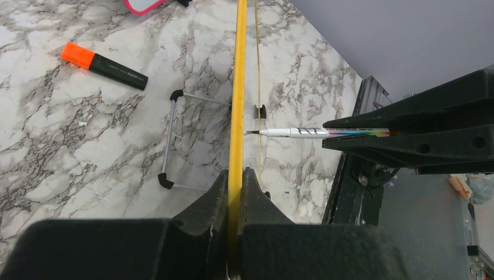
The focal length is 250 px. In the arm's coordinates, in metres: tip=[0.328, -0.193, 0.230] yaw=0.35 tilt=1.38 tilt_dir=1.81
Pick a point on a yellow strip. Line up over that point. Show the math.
Yellow strip: pixel (235, 168)
Where the gripper would land: (156, 226)
Error right in the image ≈ -0.016 m (as if seen from straight overhead; perspective puts the point's pixel right of the landing spot)
Error up in the image ≈ -0.008 m (as if seen from straight overhead; perspective puts the point's pixel above the landing spot)
Image right, in the arm's axes = (cos(yaw), sin(yaw)) = (cos(0.35), sin(0.35)) = (0.939, 0.343)
Image up, in the arm's axes = (-sin(yaw), cos(yaw)) = (-0.343, 0.939)
Move = error right * image right + error up * image up = -0.016 * (0.939, 0.343) + (-0.008) * (-0.343, 0.939) = (-0.012, -0.013) m
Goal = tip + move = (0.328, -0.193) + (-0.012, -0.013) = (0.316, -0.206) m
Length of the move = sqrt((-0.012)^2 + (-0.013)^2) = 0.018 m
Lined up to begin with (within 0.02 m)? 0.018 < 0.02, so yes
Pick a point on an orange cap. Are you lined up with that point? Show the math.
Orange cap: pixel (76, 55)
Where the gripper would land: (156, 226)
Error right in the image ≈ -0.139 m
Error up in the image ≈ 0.197 m
Image right, in the arm's axes = (cos(yaw), sin(yaw)) = (cos(0.35), sin(0.35)) = (0.939, 0.343)
Image up, in the arm's axes = (-sin(yaw), cos(yaw)) = (-0.343, 0.939)
Move = error right * image right + error up * image up = -0.139 * (0.939, 0.343) + 0.197 * (-0.343, 0.939) = (-0.198, 0.137) m
Goal = tip + move = (0.328, -0.193) + (-0.198, 0.137) = (0.130, -0.056) m
Length of the move = sqrt((-0.198)^2 + 0.137^2) = 0.241 m
Lined up (within 0.02 m)? 0.241 >= 0.02, so no
